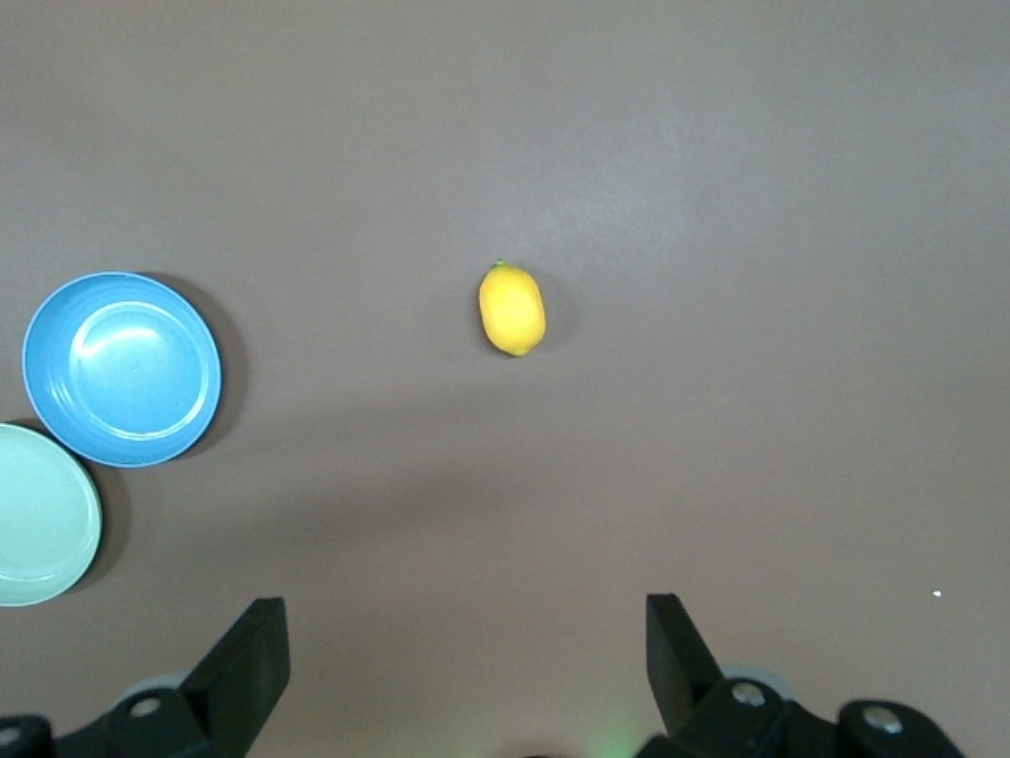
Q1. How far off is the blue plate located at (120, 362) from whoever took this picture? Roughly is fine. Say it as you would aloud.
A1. six hundred thirty-two millimetres

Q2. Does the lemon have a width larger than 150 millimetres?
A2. no

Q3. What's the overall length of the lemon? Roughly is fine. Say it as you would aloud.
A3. ninety-three millimetres

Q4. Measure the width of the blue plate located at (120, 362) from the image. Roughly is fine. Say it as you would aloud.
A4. one hundred ninety-eight millimetres

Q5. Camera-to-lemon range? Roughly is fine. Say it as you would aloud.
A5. five hundred seventy-two millimetres

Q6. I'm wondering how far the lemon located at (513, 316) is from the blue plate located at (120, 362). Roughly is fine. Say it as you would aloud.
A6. four hundred sixteen millimetres

